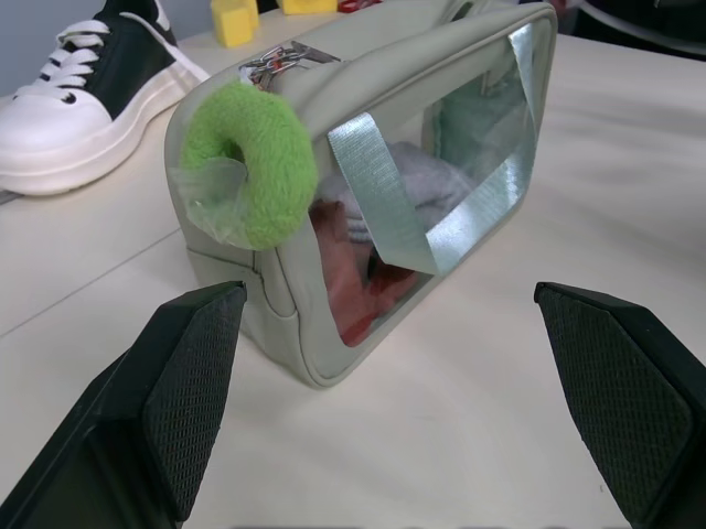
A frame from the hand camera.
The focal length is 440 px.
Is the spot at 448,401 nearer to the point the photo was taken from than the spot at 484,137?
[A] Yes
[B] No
[A]
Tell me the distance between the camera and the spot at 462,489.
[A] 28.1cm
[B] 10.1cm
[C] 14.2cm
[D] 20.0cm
[D]
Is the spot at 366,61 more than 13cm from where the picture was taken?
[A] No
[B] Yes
[B]
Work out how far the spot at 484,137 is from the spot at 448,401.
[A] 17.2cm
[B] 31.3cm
[A]
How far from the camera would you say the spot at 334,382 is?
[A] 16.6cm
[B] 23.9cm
[B]
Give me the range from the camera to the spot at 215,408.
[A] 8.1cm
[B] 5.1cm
[A]
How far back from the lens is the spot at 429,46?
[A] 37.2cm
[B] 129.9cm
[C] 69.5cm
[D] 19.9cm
[D]
